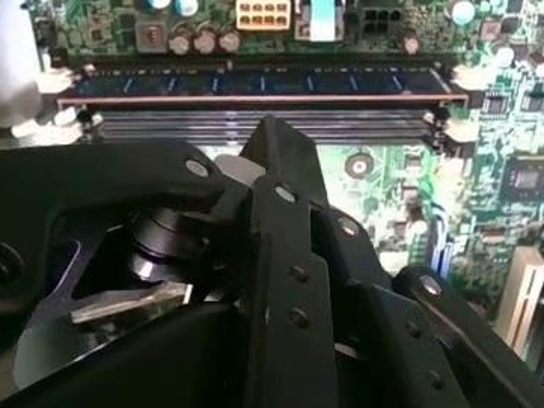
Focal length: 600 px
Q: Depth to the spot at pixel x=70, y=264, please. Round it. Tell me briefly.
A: 9 cm or so.
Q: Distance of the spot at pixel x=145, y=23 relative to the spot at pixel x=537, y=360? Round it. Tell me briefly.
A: Around 25 cm, point to point.
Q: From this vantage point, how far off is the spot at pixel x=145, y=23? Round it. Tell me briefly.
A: 20 cm from the camera.
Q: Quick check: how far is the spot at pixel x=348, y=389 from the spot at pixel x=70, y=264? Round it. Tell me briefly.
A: That's roughly 5 cm.
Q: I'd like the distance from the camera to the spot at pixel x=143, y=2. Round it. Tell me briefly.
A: Close to 21 cm.
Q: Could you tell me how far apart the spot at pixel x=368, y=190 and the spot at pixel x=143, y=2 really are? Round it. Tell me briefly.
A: 12 cm
